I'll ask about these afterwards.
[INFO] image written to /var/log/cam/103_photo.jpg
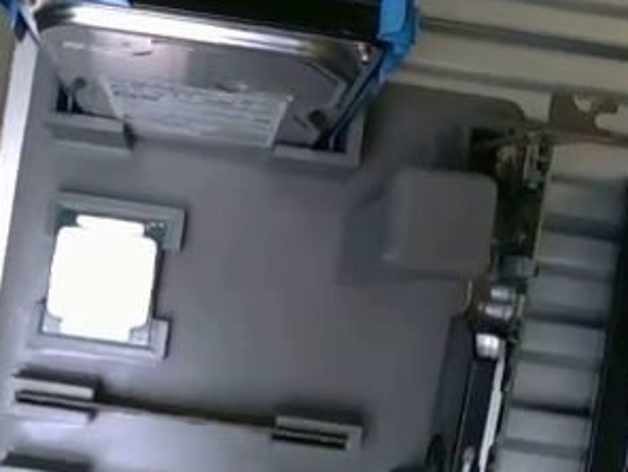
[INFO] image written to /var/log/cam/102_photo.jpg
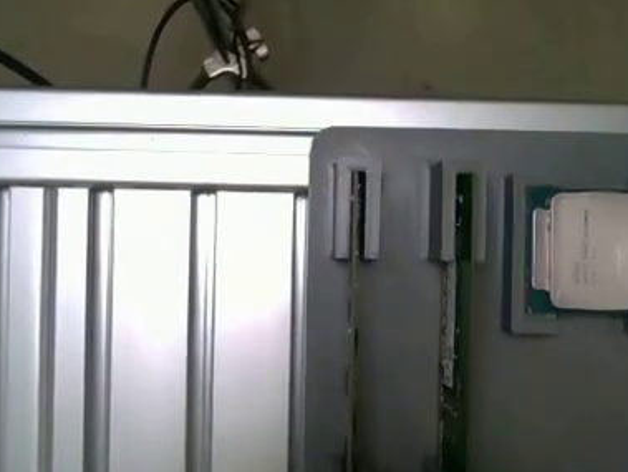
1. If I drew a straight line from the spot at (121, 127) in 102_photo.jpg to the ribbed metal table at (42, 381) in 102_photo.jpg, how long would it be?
~0.104 meters
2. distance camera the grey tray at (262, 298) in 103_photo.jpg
~0.362 meters
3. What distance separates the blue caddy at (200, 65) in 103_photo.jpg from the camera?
~0.241 meters
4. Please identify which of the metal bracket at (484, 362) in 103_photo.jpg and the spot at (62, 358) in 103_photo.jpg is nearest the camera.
the metal bracket at (484, 362) in 103_photo.jpg
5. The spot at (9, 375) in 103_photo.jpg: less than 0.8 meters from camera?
yes
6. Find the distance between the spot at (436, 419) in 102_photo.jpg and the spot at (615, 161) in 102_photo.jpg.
~0.118 meters
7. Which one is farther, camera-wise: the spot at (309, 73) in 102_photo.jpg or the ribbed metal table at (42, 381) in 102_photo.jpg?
the spot at (309, 73) in 102_photo.jpg
